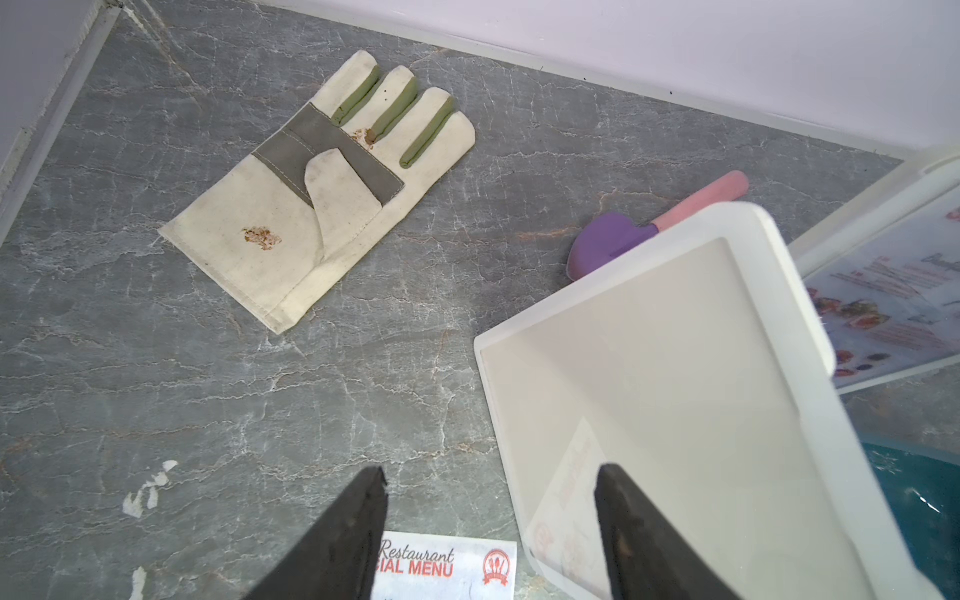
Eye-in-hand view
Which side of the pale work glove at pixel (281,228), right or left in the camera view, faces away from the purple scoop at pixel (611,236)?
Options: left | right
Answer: left
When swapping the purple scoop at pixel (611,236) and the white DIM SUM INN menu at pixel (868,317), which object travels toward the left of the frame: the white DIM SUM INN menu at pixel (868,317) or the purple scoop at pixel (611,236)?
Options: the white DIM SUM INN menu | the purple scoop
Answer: the white DIM SUM INN menu
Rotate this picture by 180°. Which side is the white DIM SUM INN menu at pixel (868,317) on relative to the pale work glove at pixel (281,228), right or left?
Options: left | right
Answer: left
